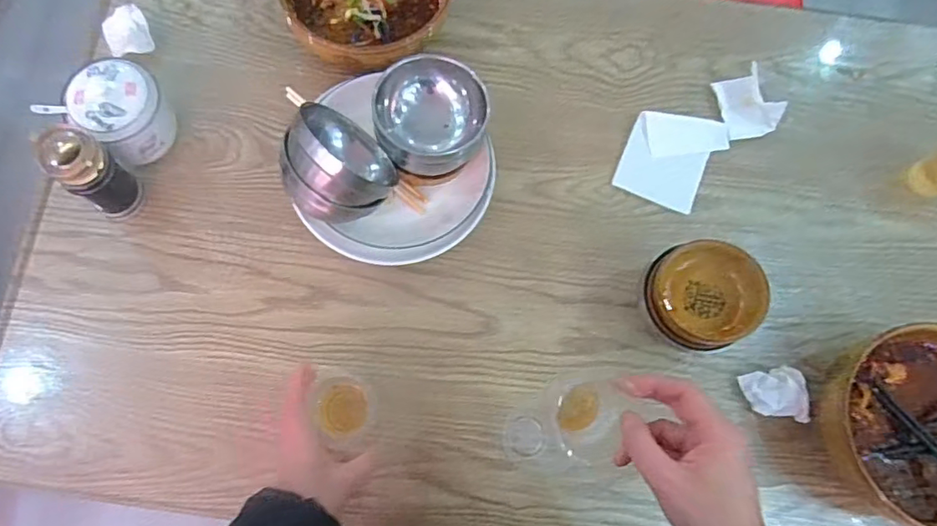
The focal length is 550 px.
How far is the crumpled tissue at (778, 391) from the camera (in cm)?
57.5
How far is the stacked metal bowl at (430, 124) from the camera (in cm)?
55.8
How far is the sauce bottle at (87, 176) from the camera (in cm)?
57.0
